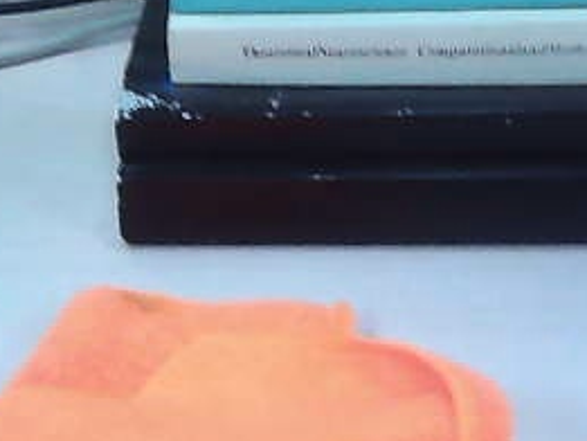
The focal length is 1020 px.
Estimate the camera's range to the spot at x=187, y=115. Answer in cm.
I'd say 37.0 cm.

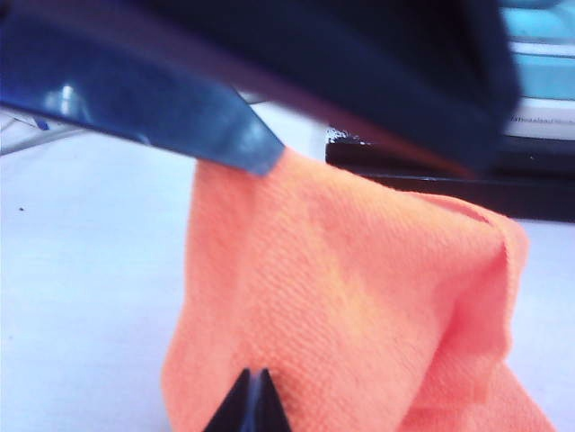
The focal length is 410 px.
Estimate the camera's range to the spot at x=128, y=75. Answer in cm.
I'd say 9.2 cm.

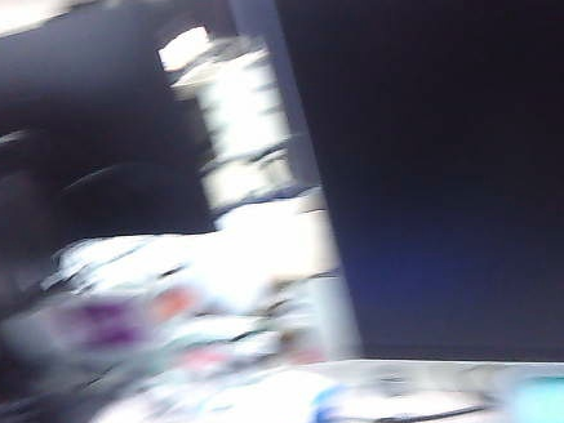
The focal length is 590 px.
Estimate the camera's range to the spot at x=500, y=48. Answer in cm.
I'd say 36.7 cm.

